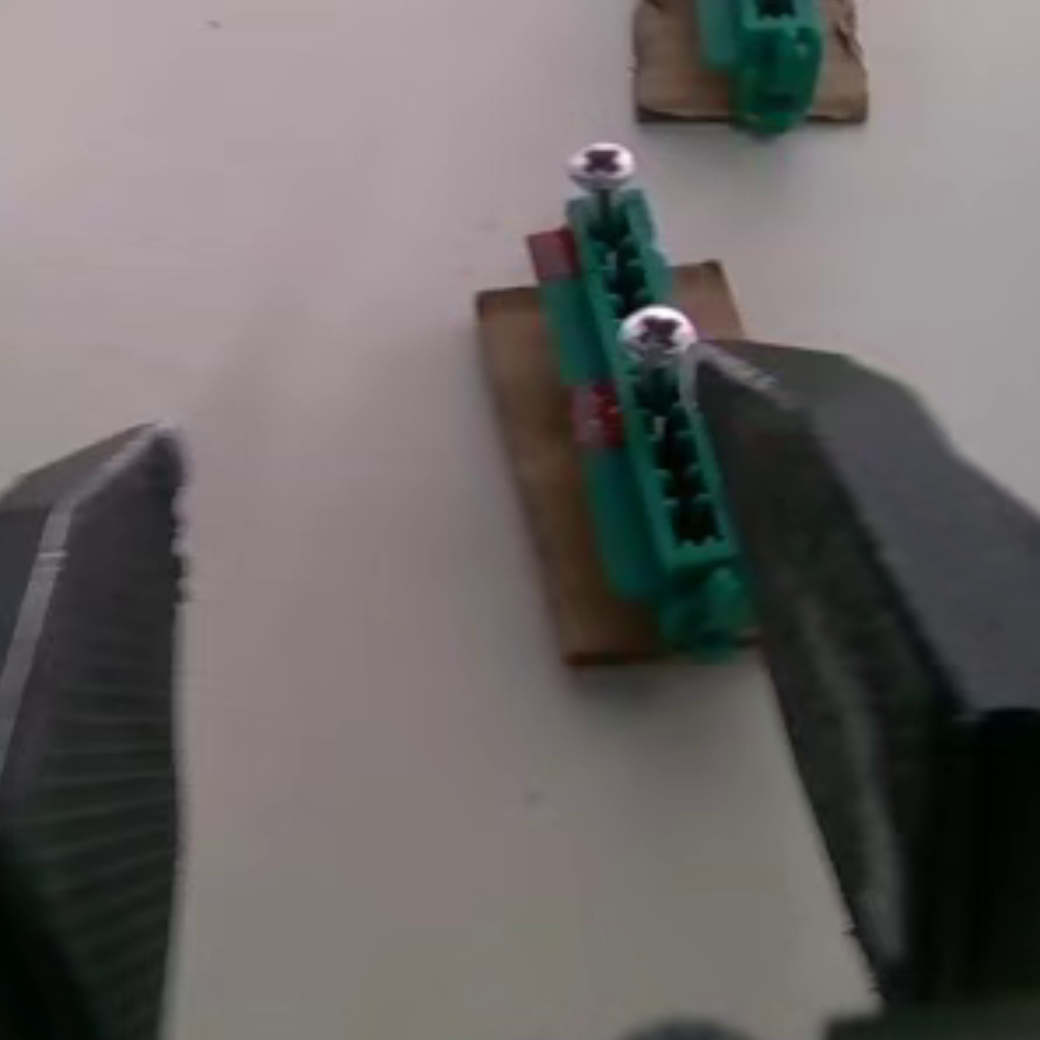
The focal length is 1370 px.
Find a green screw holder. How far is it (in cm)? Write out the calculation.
Pixel: (642, 439)
Endpoints: (586, 198), (691, 648)
Apparent span = sqrt((691 - 586)^2 + (648 - 198)^2) = 462 px
Physical span: about 4.3 cm
Distance from the camera = focal length * physical span / apparent span = 1370 * 4.3 / 462 = 12.8 cm
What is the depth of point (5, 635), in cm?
7.0
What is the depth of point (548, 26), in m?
0.168
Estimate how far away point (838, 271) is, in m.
0.148
